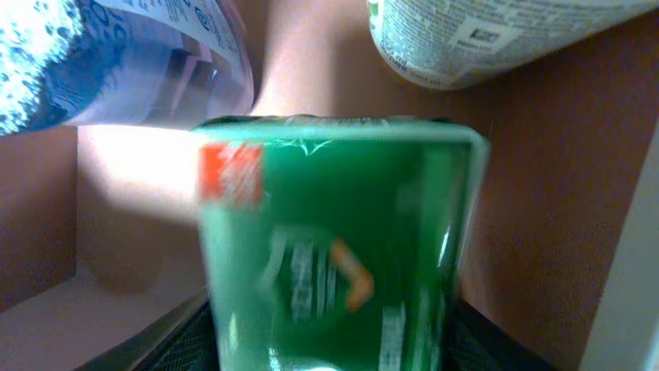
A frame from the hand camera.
depth reading for the spot at (70, 183):
0.161 m
the spot at (452, 310) depth from viewpoint:
0.073 m
more distant of the green soap box at (340, 247) / the spot at (224, 51):
the spot at (224, 51)
Euclidean distance the green soap box at (340, 247) to the spot at (61, 260):
0.170 m
the spot at (651, 128) range from camera:
0.061 m
